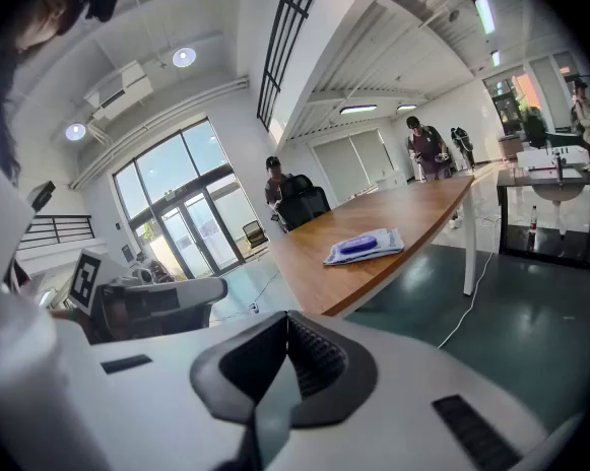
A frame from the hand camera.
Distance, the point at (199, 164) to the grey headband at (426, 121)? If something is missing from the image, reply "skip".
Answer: skip
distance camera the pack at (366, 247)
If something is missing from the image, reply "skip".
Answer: Around 0.40 metres
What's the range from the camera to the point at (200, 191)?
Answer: Around 3.82 metres
